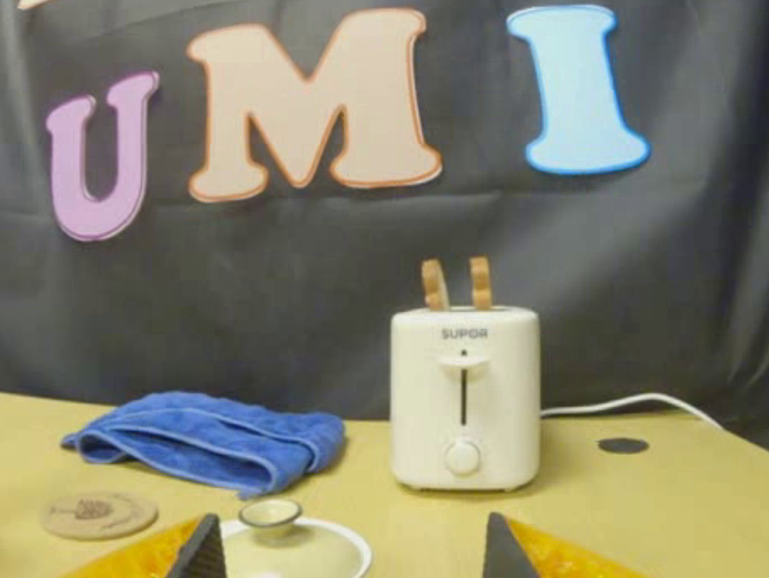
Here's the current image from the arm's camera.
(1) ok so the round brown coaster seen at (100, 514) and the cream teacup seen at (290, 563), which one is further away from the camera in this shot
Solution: The round brown coaster is deeper.
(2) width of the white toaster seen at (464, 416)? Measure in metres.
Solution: Probably around 0.137 metres.
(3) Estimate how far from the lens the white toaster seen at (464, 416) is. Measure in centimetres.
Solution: Roughly 47.0 centimetres from the viewpoint.
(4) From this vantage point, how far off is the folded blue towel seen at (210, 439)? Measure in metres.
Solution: 0.535 metres from the camera.
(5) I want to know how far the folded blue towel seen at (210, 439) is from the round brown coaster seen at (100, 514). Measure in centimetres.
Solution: They're about 16.2 centimetres apart.
